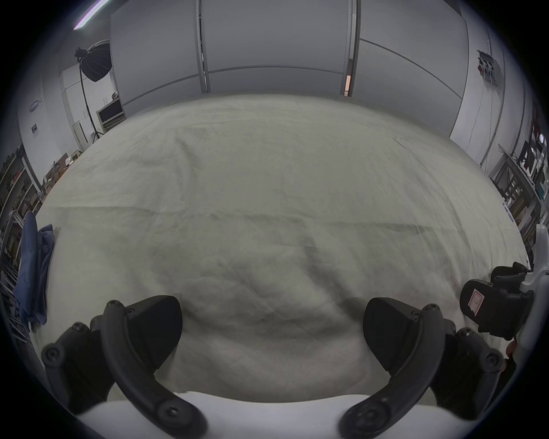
Depth reading at the surface at (347, 344)? Give it in centimeters. Tell me briefly. The camera is 6.4 centimeters from the surface at (347, 344).
In terms of distance from the camera, does the surface at (238, 342) exceed the surface at (337, 117)? No
distance from the surface at (341, 331) to the surface at (347, 344)? Give it in centimeters. Tell me briefly. The distance is about 0.8 centimeters.
I'm wondering how far the surface at (337, 117) is from the surface at (238, 342). Give it in centimeters. Tell me briefly. 36.4 centimeters or so.
Give me the range from the camera to the surface at (242, 343). Give it in centimeters. Tell me briefly. Estimated at 6.6 centimeters.
how far away is the surface at (391, 287) from the camera in this shot
Give it in centimeters. Tell me briefly. About 8.2 centimeters from the camera.
In this picture, how far from the camera is the surface at (341, 331)? Give it in centimeters. Tell me briefly. Depth: 6.9 centimeters.
